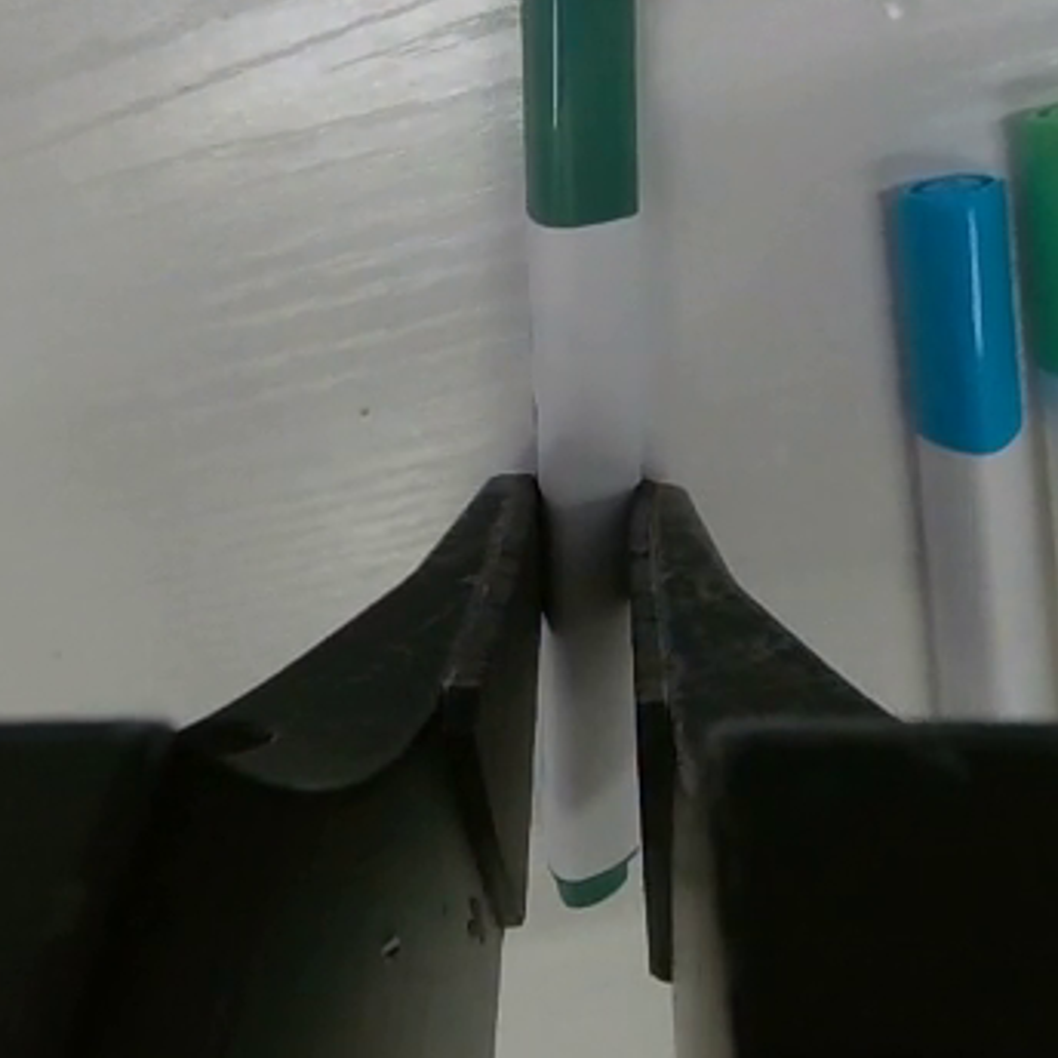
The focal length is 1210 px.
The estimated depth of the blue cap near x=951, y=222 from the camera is 5 in.
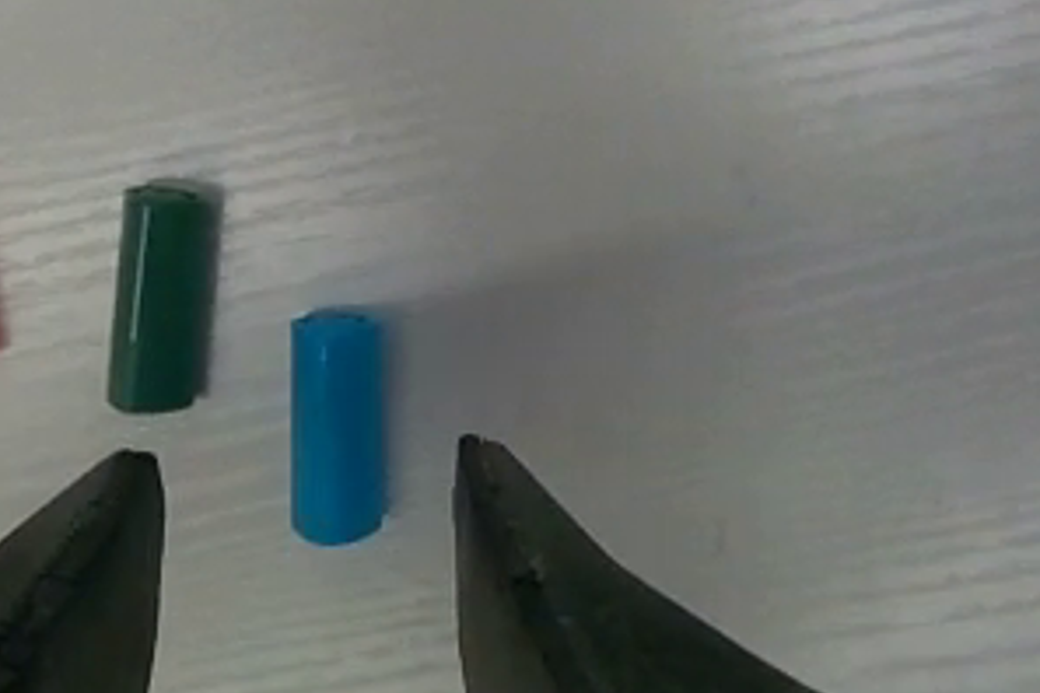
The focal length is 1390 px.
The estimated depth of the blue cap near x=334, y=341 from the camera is 7 in.
